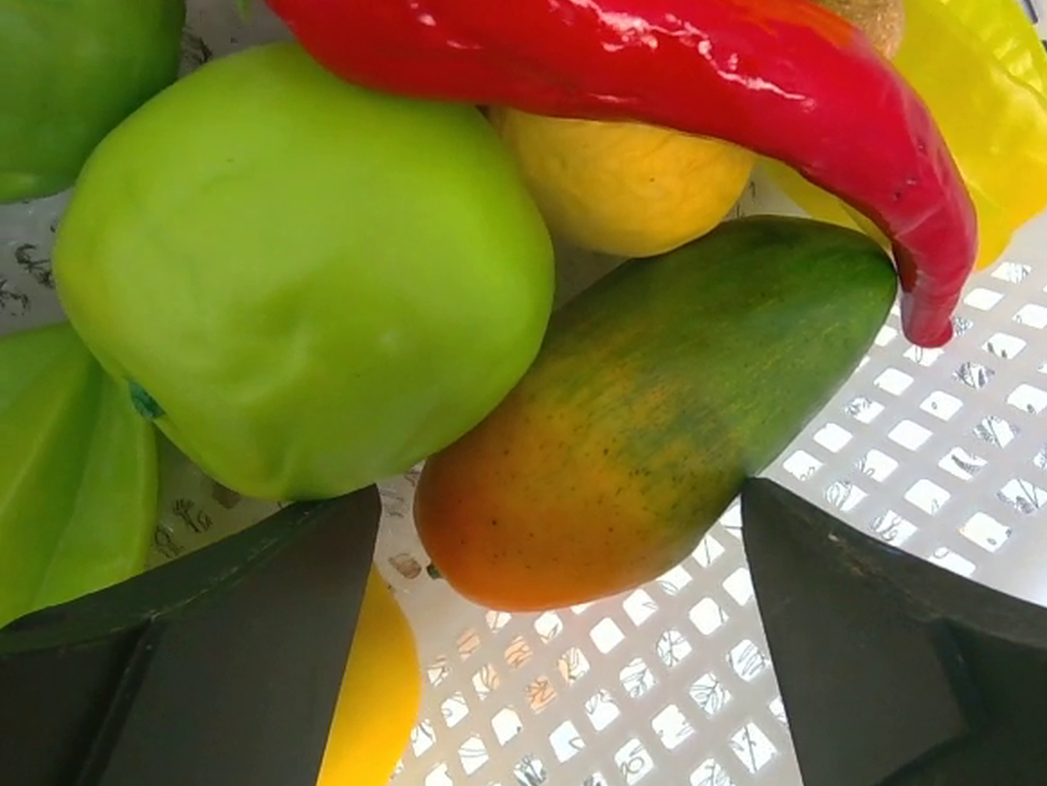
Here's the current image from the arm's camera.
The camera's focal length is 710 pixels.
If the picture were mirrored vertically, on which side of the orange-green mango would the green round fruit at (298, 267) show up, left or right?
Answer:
left
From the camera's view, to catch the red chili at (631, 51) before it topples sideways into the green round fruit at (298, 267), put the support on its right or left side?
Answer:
left
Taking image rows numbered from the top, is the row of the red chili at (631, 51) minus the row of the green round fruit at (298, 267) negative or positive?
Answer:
negative
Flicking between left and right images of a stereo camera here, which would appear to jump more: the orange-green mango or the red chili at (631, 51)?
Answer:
the red chili
